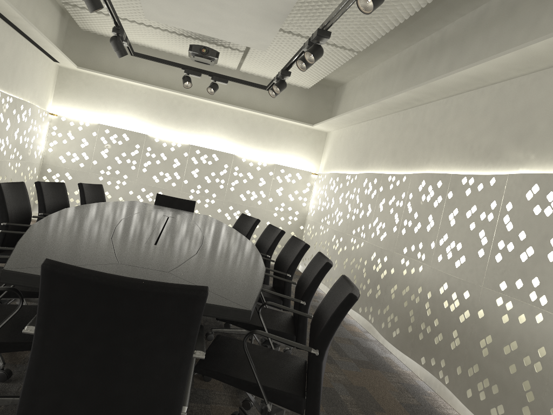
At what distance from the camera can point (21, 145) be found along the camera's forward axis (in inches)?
209

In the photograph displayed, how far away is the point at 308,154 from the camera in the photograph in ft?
22.6

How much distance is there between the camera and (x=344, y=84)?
6558mm

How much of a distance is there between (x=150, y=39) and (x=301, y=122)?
2215 millimetres

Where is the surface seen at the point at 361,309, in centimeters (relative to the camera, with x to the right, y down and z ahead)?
(79, 95, 447)

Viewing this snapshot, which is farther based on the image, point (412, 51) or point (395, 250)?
point (412, 51)

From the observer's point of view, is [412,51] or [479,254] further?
[412,51]

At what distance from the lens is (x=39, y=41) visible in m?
4.90

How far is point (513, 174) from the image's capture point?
2635mm

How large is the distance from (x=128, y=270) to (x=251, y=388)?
1.93 feet

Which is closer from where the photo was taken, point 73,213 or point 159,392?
point 159,392

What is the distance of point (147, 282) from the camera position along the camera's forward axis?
3.93 ft

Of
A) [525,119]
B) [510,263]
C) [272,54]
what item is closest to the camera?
[510,263]

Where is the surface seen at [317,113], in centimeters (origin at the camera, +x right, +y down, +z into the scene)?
(58, -135, 687)

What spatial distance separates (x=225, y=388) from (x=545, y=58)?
240cm

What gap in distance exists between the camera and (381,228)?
13.8ft

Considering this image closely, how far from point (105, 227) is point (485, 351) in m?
2.20

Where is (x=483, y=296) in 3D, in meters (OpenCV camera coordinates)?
(1.16, 0.50, 2.69)

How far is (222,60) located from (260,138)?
1244 mm

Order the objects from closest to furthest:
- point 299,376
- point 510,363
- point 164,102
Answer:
point 299,376
point 510,363
point 164,102

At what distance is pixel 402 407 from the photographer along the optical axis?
106 inches

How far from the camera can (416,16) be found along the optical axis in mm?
3905

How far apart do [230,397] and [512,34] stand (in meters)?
2.75
